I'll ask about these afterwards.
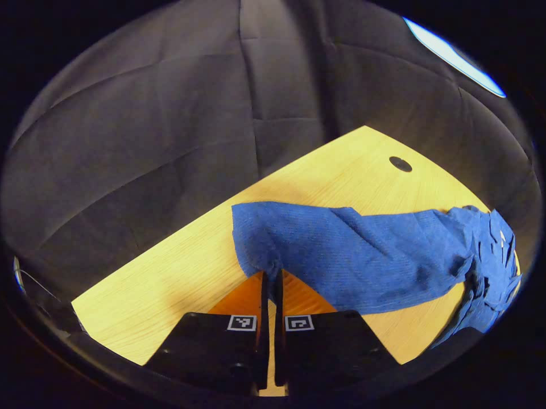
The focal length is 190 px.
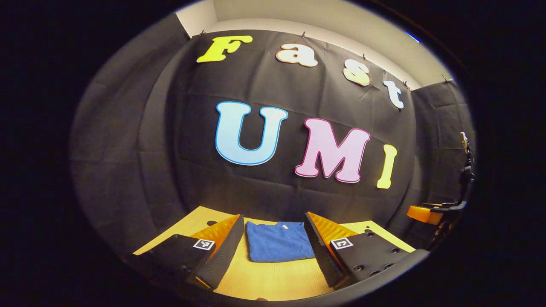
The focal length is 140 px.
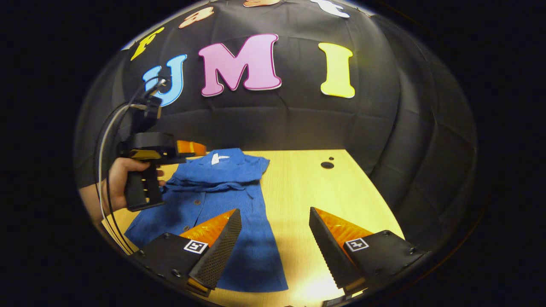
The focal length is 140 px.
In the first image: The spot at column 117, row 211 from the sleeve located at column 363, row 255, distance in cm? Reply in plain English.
They're about 60.6cm apart.
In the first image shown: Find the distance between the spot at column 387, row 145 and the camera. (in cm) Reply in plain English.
It's about 36.1cm away.
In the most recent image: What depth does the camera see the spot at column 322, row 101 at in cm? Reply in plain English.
Looks like 49.4cm.
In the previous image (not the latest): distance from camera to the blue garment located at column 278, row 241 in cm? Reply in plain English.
I'd say 46.3cm.
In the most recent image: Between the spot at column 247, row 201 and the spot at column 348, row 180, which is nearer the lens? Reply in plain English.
the spot at column 247, row 201
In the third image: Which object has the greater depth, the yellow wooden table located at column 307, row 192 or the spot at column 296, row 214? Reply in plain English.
the yellow wooden table located at column 307, row 192
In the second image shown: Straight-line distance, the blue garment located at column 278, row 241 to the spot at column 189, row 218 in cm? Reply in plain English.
It comes to 43.1cm.
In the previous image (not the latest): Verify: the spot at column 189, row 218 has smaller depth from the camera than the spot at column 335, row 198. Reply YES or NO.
YES
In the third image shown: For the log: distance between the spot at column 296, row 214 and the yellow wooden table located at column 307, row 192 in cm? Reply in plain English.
About 9.7cm, straight-line.
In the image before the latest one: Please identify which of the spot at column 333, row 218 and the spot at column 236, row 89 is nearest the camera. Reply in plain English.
The spot at column 236, row 89 is closer to the camera.
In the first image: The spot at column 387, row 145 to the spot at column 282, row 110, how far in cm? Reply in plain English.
My estimate is 33.8cm.
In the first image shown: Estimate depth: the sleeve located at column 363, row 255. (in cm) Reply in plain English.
That's 16.6cm.
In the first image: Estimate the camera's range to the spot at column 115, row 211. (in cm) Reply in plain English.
Looks like 39.1cm.
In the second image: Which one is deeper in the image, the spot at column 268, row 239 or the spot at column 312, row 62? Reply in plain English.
That would be the spot at column 312, row 62.
